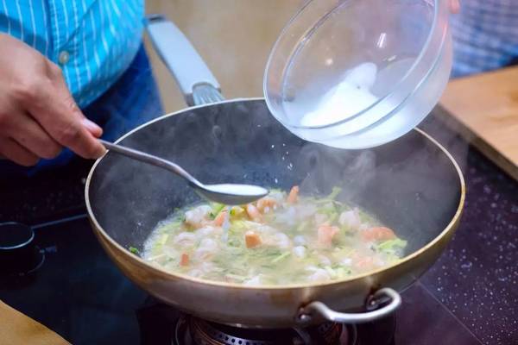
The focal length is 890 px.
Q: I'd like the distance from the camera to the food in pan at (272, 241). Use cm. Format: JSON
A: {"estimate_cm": 78.7}
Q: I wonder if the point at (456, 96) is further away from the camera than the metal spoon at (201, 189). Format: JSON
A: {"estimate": true}
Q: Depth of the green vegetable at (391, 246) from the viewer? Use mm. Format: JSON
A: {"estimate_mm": 777}
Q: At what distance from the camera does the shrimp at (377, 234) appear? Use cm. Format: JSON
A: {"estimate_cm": 79.1}
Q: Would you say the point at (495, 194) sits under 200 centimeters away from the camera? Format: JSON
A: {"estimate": true}
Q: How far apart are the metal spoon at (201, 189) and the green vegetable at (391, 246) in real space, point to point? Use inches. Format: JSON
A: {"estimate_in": 7.1}
